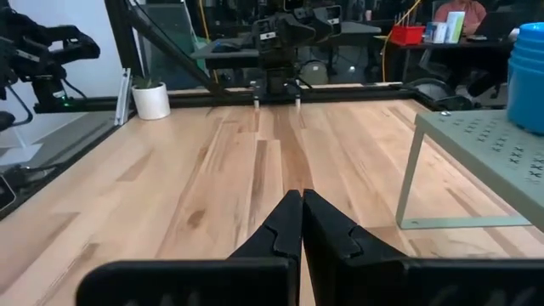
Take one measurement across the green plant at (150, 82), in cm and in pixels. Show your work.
Real span ≈ 6.4 cm
Edges: (133, 82), (160, 82)
Apparent span = 160 − 133 = 27 px
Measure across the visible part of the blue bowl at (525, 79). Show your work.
Real span ≈ 4.5 cm
Edges: (525, 68), (525, 128)
Apparent span = 128 − 68 = 60 px
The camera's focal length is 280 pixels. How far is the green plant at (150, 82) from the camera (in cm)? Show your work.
Distance = focal length × real span ÷ apparent span = 280 × 6.4 ÷ 27 = 66.4 cm
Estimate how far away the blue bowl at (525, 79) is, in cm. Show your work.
Distance = focal length × real span ÷ apparent span = 280 × 4.5 ÷ 60 = 21.0 cm
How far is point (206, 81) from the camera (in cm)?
71.1
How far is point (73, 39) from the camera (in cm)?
81.8
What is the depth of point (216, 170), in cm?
44.5
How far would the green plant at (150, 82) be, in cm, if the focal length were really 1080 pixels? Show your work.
Distance = focal length × real span ÷ apparent span = 1080 × 6.4 ÷ 27 = 256.0 cm
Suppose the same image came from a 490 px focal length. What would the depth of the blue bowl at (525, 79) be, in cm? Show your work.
Distance = focal length × real span ÷ apparent span = 490 × 4.5 ÷ 60 = 36.8 cm
